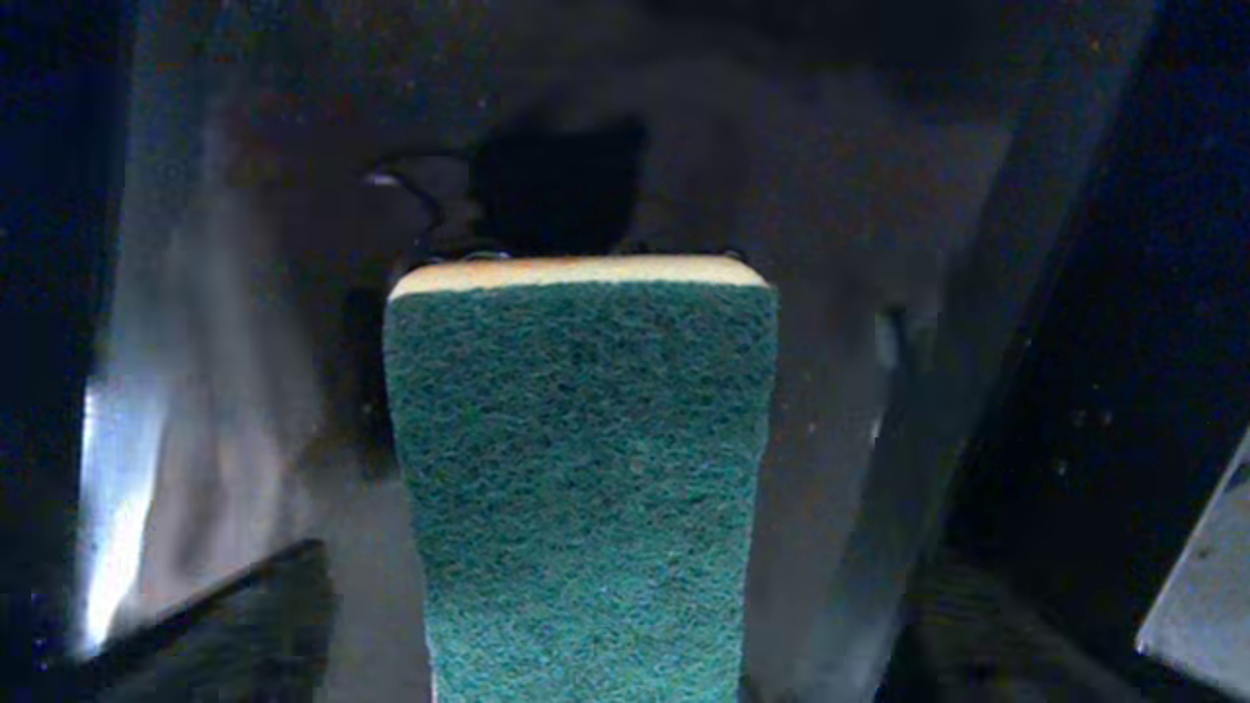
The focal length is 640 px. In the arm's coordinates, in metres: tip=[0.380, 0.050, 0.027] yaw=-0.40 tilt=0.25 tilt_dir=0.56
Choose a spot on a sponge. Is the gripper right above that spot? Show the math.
Sponge: at (577, 469)
Going straight down, the gripper lands at: (621, 577)
Offset right in the image ≈ -0.007 m
Offset up in the image ≈ 0.020 m
Image right, in the arm's axes = (cos(yaw), sin(yaw)) = (cos(-0.40), sin(-0.40)) = (0.921, -0.389)
Image up, in the arm's axes = (-sin(yaw), cos(yaw)) = (0.389, 0.921)
Move = offset right × image right + offset up × image up = -0.007 × (0.921, -0.389) + 0.020 × (0.389, 0.921) = (0.001, 0.021) m
New position = tip + move = (0.380, 0.050) + (0.001, 0.021) = (0.381, 0.071) m
Distance to move = √(0.001² + 0.021²) = 0.021 m
Lined up (within 0.02 m)? 0.021 ≥ 0.02, so no
